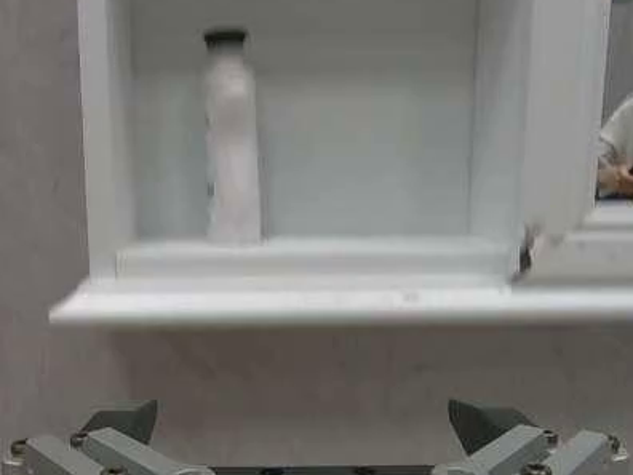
Input: Which has more distance from the camera: the point at column 310, row 267 or the point at column 109, row 392?
Output: the point at column 109, row 392
Input: how far away is the white cabinet at column 301, row 301 from the camera in this shot
Output: 39.2 centimetres
Input: quick check: the facial cleanser at column 232, row 139 or the point at column 459, row 82 closer to cam?
Output: the facial cleanser at column 232, row 139
Input: So which is further, the point at column 456, row 39 or the point at column 416, row 306?
Output: the point at column 456, row 39
